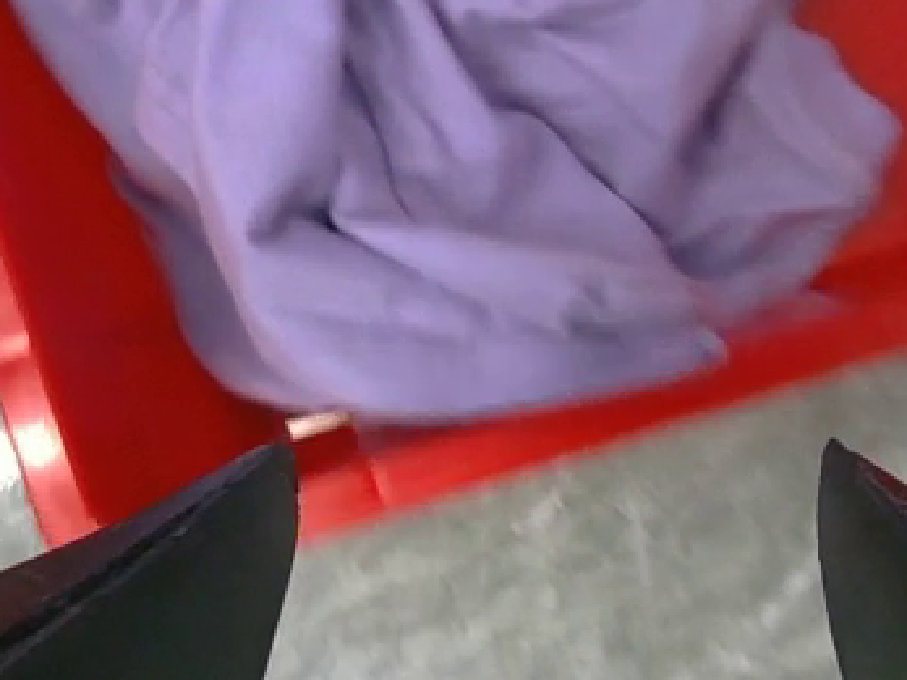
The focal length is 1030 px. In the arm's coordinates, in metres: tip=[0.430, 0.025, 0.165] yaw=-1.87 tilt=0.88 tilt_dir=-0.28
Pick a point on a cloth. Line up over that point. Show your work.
Cloth: pixel (414, 9)
Where the gripper would land: (575, 431)
Gap right in the image ≈ -0.040 m
Gap up in the image ≈ 0.099 m
Image right, in the arm's axes = (cos(yaw), sin(yaw)) = (cos(-1.87), sin(-1.87)) = (-0.295, -0.956)
Image up, in the arm's axes = (-sin(yaw), cos(yaw)) = (0.956, -0.295)
Move = gap right × image right + gap up × image up = -0.040 × (-0.295, -0.956) + 0.099 × (0.956, -0.295) = (0.106, 0.009) m
Target = tip + move = (0.430, 0.025) + (0.106, 0.009) = (0.536, 0.034) m
Distance to move = √(0.106² + 0.009²) = 0.106 m
Already lined up (within 0.02 m)? 0.106 ≥ 0.02, so no
